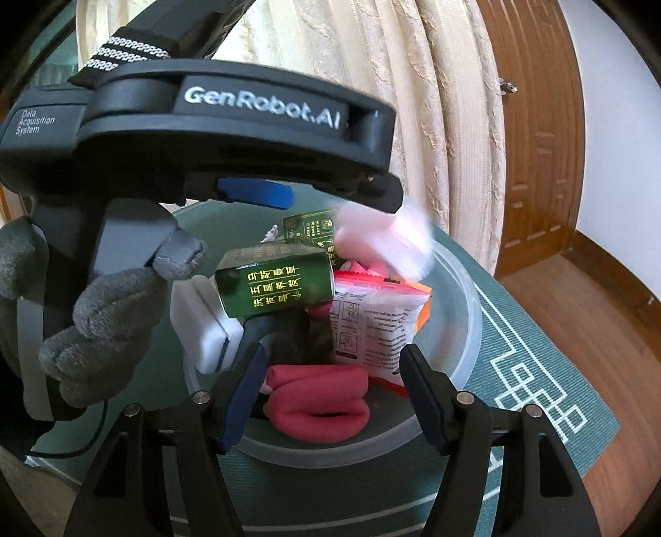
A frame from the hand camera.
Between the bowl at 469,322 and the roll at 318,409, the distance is 11 centimeters.
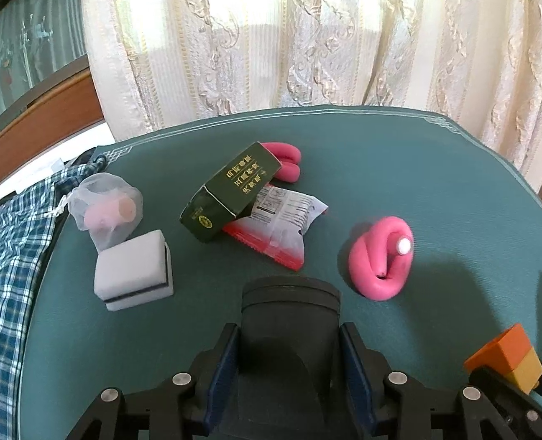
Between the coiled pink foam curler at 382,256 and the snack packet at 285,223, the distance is 7 centimeters.
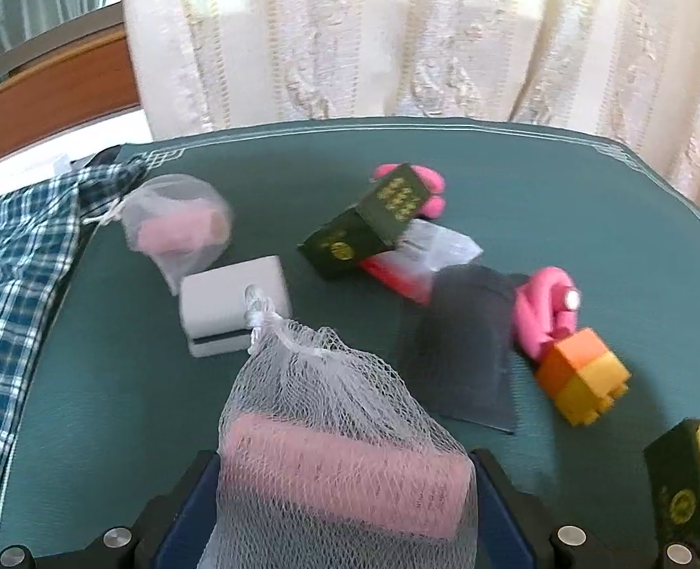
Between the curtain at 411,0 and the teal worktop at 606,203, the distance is 33 centimeters.
